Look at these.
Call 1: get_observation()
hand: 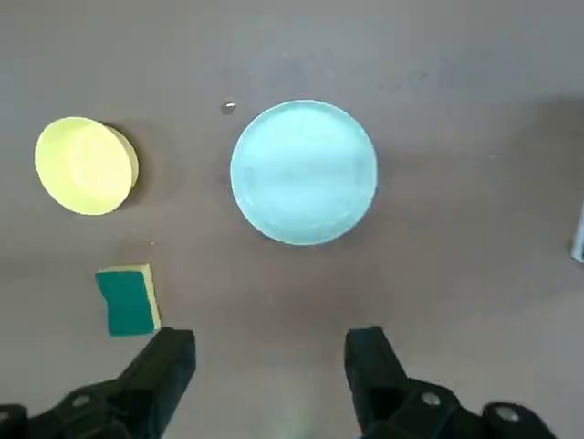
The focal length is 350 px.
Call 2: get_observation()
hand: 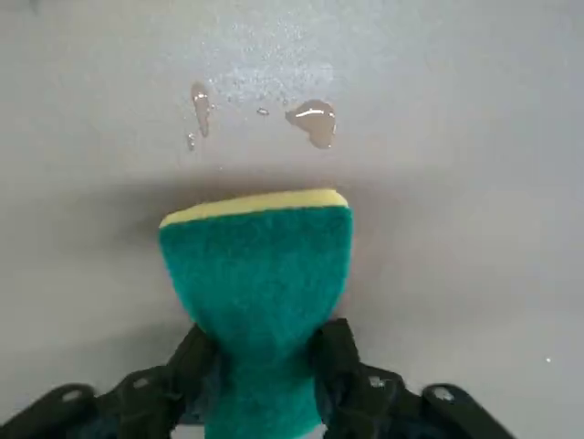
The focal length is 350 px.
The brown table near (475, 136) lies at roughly 6 inches from the camera.
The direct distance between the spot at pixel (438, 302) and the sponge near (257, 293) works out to 4 inches.
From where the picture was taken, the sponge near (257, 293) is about 5 inches away.
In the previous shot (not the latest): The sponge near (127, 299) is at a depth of 20 inches.
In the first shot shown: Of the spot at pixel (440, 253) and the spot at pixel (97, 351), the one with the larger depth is the spot at pixel (97, 351).
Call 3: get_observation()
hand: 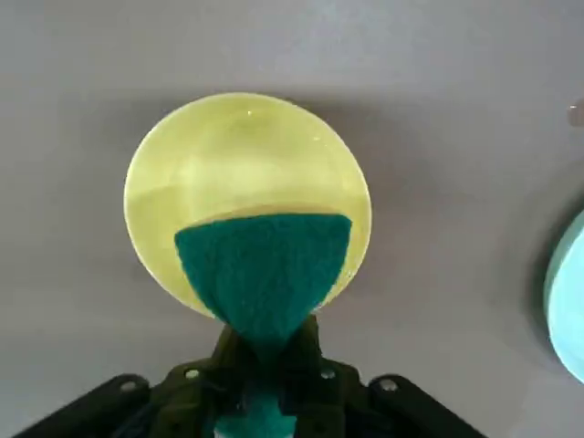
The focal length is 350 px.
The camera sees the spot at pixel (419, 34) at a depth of 7 inches.
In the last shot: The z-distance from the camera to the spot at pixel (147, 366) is 10 inches.
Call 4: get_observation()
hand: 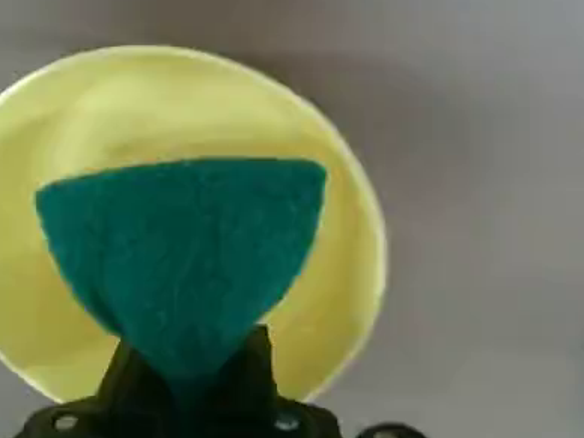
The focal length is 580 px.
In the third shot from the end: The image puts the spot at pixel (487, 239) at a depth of 6 inches.
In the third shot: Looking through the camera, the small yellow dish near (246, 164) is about 8 inches away.
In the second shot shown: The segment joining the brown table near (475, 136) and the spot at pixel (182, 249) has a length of 5 inches.
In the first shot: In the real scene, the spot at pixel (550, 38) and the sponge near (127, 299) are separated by 25 inches, point to point.
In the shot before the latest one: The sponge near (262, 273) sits 5 inches from the camera.
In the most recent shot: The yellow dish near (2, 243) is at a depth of 7 inches.
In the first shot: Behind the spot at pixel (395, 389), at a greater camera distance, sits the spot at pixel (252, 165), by 14 inches.
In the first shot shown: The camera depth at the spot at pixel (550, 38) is 16 inches.
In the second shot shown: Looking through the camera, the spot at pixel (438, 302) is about 7 inches away.
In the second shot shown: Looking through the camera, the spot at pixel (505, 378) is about 7 inches away.
